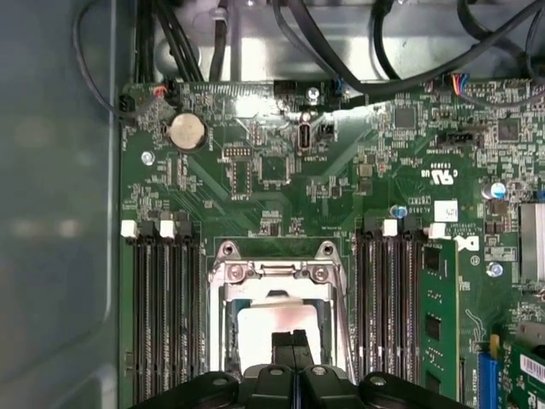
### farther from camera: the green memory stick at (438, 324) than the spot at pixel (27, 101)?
Yes

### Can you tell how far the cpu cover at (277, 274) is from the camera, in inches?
7.2

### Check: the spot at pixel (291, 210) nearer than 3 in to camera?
No

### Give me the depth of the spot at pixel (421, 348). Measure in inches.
7.1

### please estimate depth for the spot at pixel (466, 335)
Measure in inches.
7.3

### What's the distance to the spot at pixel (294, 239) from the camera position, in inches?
7.5

